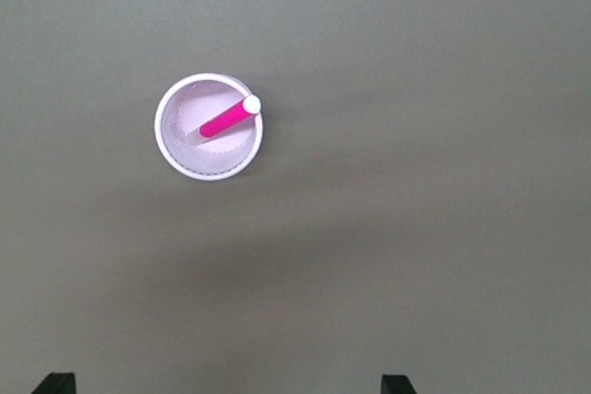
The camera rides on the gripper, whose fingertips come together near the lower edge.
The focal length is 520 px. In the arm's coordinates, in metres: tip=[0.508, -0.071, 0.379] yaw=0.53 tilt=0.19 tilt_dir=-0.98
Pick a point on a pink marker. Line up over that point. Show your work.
Pink marker: pixel (242, 109)
Where the gripper would land: (247, 170)
Gap right in the image ≈ -0.002 m
Gap up in the image ≈ 0.052 m
Image right, in the arm's axes = (cos(yaw), sin(yaw)) = (cos(0.53), sin(0.53)) = (0.863, 0.506)
Image up, in the arm's axes = (-sin(yaw), cos(yaw)) = (-0.506, 0.863)
Move = gap right * image right + gap up * image up = -0.002 * (0.863, 0.506) + 0.052 * (-0.506, 0.863) = (-0.028, 0.044) m
New position = tip + move = (0.508, -0.071) + (-0.028, 0.044) = (0.480, -0.027) m
Distance to move = sqrt((-0.028)^2 + 0.044^2) = 0.052 m
Lined up already (within 0.02 m)? 0.052 >= 0.02, so no
